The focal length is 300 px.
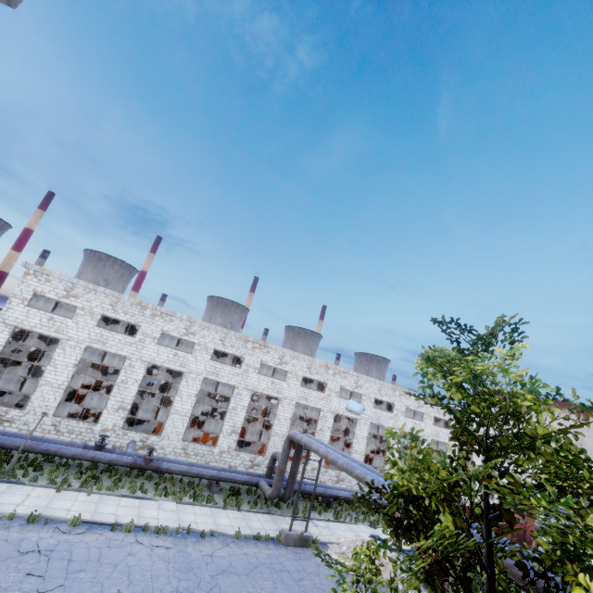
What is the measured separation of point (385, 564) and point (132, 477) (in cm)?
1539

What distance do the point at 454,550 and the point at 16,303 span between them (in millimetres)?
27835

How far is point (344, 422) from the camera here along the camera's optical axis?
71.9m

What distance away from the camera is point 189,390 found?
24625 mm

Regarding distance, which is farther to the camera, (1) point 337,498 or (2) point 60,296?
(1) point 337,498

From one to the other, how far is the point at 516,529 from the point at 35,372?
39.8 m

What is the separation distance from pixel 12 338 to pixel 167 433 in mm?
13964

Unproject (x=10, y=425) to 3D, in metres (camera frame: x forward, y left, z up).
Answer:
(19.73, 19.03, -8.60)

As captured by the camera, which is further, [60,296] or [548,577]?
[60,296]

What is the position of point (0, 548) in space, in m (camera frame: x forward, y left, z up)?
(10.43, 10.41, -8.88)

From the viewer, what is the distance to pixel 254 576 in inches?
503

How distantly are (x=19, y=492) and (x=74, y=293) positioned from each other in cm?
1324

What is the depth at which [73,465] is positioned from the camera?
1844cm

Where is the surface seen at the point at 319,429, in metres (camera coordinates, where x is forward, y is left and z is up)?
(28.81, -2.21, -12.92)

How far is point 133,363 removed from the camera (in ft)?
76.4

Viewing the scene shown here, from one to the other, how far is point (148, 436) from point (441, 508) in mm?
24146

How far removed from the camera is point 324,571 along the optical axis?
14.7m

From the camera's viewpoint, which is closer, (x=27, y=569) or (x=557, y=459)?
(x=557, y=459)

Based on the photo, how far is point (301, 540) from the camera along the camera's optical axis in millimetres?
16344

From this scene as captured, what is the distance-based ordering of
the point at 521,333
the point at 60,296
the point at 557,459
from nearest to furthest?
the point at 557,459
the point at 521,333
the point at 60,296

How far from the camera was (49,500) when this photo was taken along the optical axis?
14078 mm

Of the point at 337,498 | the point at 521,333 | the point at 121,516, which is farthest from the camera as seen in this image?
the point at 337,498

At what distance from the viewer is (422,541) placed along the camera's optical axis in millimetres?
4137
